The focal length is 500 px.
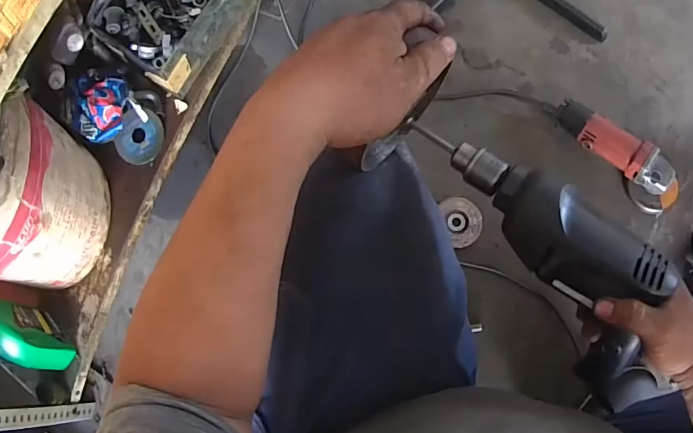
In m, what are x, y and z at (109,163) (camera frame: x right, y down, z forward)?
(-0.433, -0.075, 0.831)

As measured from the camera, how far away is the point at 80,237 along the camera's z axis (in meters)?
0.72

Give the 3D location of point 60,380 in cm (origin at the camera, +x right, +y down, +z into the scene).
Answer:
(-51.3, 29.4, 73.7)

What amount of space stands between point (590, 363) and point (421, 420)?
17.4 centimetres

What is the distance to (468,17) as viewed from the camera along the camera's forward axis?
93.0cm

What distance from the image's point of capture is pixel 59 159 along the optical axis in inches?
25.56

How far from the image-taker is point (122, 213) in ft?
2.66

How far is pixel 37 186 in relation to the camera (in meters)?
0.58

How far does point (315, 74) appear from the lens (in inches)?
11.14

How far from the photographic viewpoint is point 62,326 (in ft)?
2.53

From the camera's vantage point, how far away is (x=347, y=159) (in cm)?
38.8

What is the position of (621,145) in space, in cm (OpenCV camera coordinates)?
(47.8, -11.6, 77.6)

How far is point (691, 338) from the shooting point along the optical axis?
1.072ft
